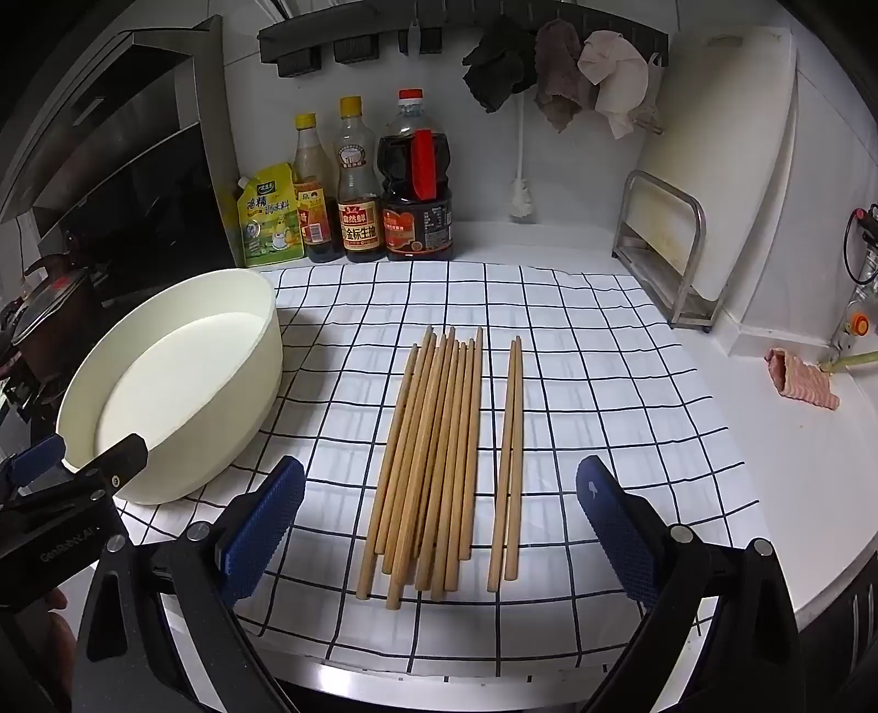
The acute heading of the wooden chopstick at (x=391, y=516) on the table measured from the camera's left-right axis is 81°.
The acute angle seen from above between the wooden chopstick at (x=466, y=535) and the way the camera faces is 8°.
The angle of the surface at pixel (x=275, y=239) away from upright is 21°.
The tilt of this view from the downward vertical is 49°.
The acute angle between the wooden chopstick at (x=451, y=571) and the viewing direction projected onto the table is 8°.
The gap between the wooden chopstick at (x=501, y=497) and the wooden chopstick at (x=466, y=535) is 1.3 cm.
